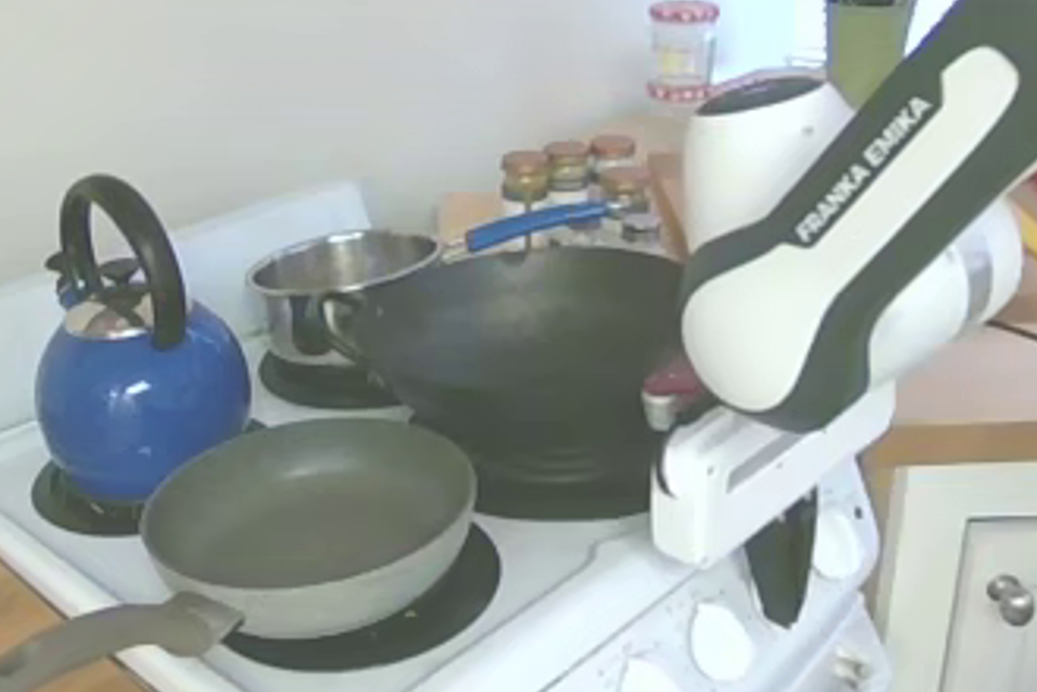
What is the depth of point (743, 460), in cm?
70.2
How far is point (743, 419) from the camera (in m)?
0.694
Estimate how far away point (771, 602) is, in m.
0.787
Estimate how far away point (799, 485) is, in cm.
73.8
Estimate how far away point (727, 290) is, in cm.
55.6
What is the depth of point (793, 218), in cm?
52.4
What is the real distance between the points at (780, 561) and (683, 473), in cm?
12.8
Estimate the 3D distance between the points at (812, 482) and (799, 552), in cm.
5.1
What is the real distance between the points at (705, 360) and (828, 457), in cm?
22.4
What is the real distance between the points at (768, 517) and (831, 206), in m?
0.292
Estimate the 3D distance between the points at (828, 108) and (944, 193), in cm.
17.0
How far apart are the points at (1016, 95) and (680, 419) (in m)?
0.282
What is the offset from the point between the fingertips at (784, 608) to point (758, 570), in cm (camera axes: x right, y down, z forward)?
-2.1, -2.8, -1.5
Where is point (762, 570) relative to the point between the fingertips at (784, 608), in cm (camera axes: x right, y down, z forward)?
-2.0, -2.8, -1.8
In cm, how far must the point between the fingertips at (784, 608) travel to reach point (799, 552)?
4.9
